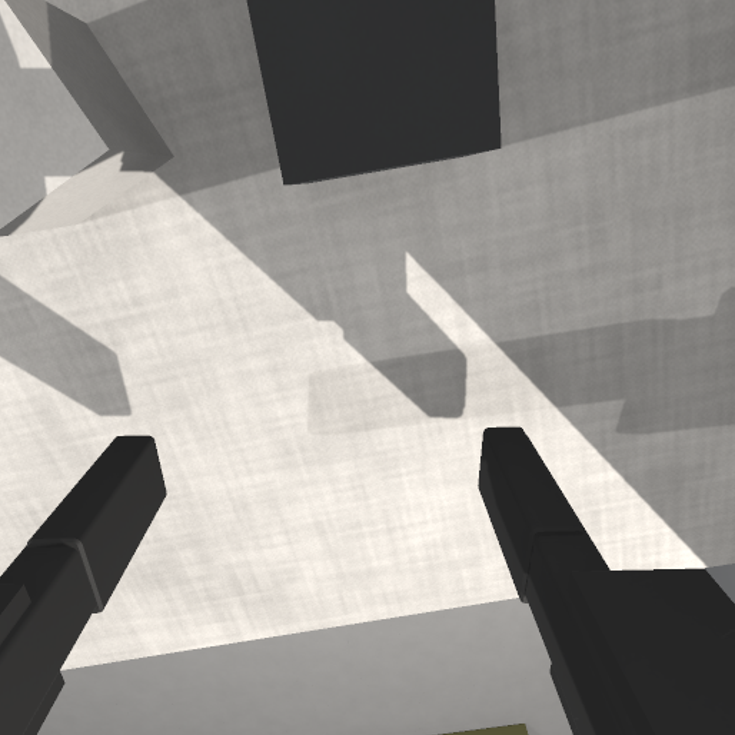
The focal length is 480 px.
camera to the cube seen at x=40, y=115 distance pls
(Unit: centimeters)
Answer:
It's roughly 8.0 centimeters from the lens.
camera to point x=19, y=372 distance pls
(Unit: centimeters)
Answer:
It's roughly 13.0 centimeters from the lens.
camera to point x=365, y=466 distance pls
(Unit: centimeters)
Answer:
It's roughly 14.0 centimeters from the lens.
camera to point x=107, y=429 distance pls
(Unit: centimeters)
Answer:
It's roughly 13.6 centimeters from the lens.
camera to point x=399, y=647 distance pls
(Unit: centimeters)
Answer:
It's roughly 145.2 centimeters from the lens.
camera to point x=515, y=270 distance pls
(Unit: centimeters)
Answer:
It's roughly 11.9 centimeters from the lens.
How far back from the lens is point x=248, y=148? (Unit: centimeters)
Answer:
It's roughly 10.9 centimeters from the lens.
